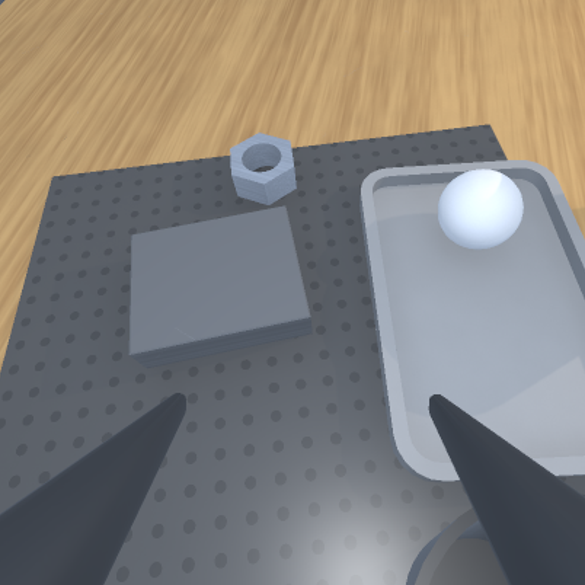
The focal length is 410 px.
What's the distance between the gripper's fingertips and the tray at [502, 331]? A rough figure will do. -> 14 centimeters
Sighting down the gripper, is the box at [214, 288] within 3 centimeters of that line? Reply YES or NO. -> NO
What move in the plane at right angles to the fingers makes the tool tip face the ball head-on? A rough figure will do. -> 9 centimeters to the right / 4 centimeters up
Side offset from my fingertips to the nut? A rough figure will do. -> 3 centimeters to the left
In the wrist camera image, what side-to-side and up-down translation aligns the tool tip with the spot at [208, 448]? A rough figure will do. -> 5 centimeters to the left / 7 centimeters down
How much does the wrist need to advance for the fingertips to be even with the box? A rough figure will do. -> 10 centimeters
